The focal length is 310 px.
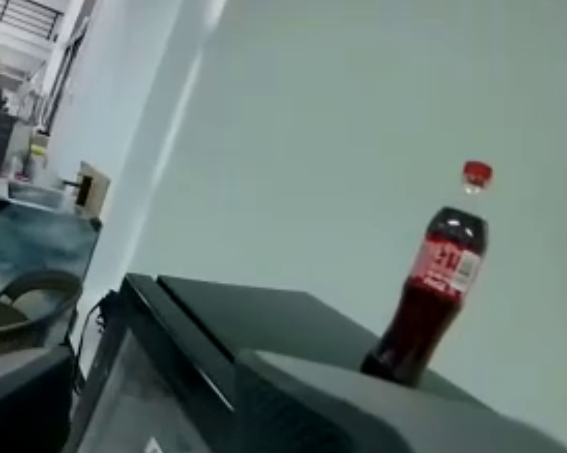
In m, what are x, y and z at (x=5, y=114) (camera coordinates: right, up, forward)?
(-2.178, 0.926, 1.734)

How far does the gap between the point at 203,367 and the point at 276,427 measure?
182 millimetres

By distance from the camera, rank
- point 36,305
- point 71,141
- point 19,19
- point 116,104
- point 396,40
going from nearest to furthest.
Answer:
point 396,40 → point 36,305 → point 116,104 → point 71,141 → point 19,19

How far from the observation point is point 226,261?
110.9 cm

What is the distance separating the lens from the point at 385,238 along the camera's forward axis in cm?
81.5

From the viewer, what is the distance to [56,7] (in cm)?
405.7

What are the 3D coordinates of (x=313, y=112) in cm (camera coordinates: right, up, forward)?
(10.6, 35.0, 98.8)

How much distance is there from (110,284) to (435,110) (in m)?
1.536

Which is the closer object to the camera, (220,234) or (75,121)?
(220,234)

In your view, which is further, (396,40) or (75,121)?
(75,121)

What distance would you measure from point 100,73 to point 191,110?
1.181 m

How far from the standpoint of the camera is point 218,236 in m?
1.151

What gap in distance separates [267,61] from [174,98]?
529 mm

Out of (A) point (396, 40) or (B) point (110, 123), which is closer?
(A) point (396, 40)

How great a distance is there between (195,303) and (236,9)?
1.463 meters

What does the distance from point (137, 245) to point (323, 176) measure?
40.66 inches

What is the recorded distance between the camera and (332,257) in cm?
89.0

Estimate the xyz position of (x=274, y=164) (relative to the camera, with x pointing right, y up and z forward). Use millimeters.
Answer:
(-25, 204, 1053)

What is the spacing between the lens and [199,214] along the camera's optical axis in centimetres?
123.6

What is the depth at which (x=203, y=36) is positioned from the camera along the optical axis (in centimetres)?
138.3

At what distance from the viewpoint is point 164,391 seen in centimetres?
25.7

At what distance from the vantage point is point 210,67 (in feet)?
4.454

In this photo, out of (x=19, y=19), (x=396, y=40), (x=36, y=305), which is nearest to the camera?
(x=396, y=40)
